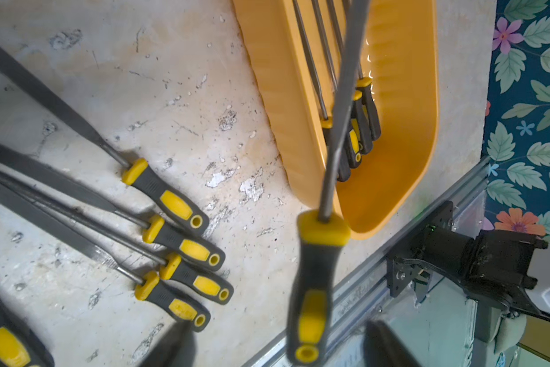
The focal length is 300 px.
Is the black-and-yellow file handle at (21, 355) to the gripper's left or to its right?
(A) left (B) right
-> A
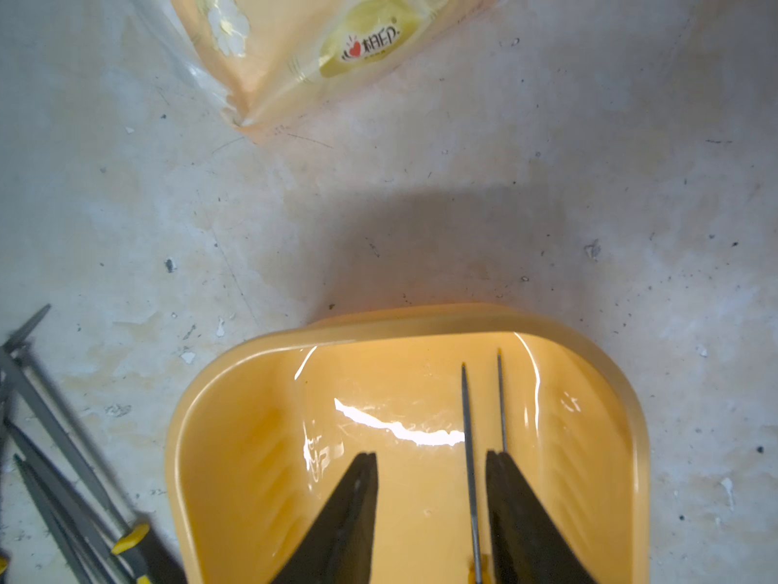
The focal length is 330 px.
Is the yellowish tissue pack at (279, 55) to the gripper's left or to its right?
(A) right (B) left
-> B
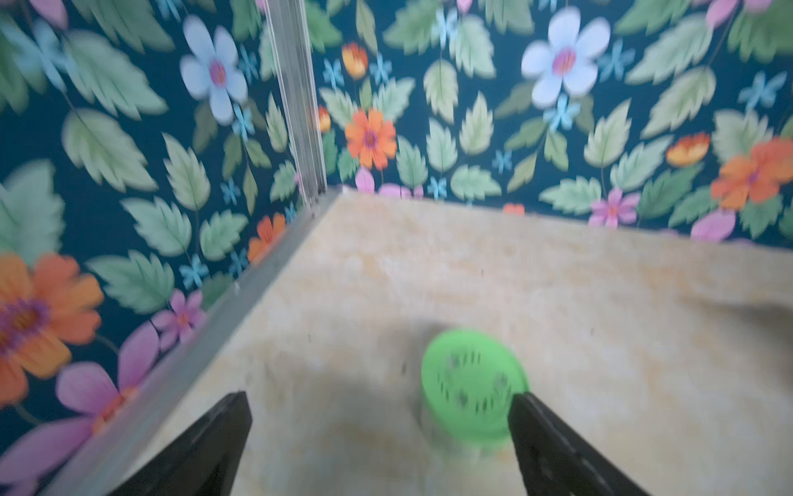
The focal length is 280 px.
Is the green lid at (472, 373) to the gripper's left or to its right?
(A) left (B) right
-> B
